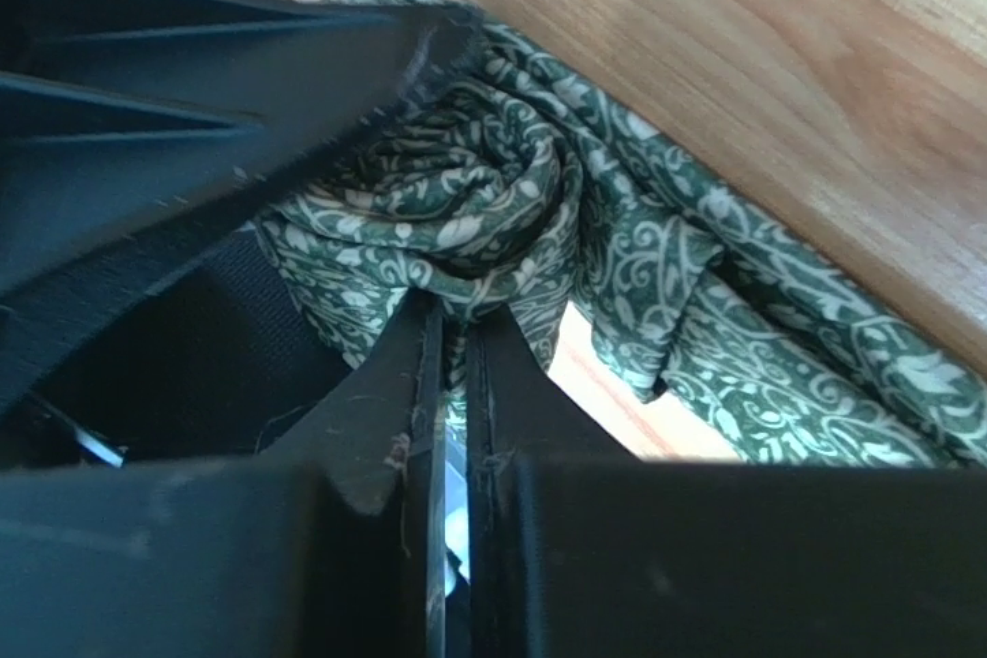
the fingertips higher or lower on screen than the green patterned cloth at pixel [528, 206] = lower
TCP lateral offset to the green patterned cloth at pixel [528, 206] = right: 0.01 meters
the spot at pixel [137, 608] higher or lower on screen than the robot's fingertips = lower
